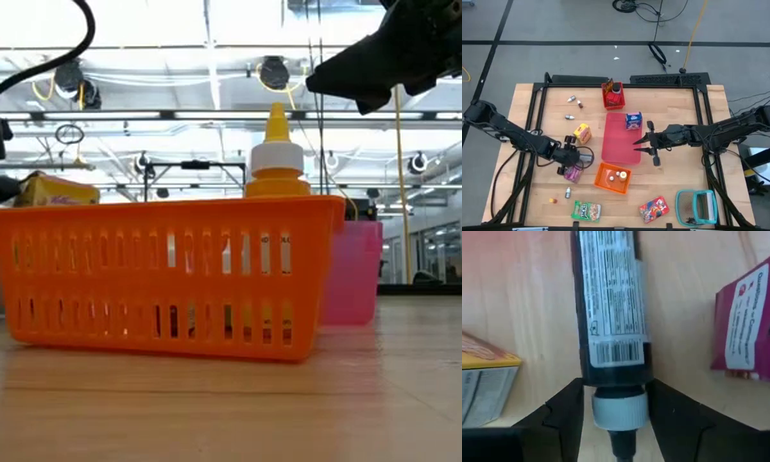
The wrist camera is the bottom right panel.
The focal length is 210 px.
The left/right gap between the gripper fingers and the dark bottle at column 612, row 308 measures 3 millimetres to the left.
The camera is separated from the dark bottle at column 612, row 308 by 87 millimetres.
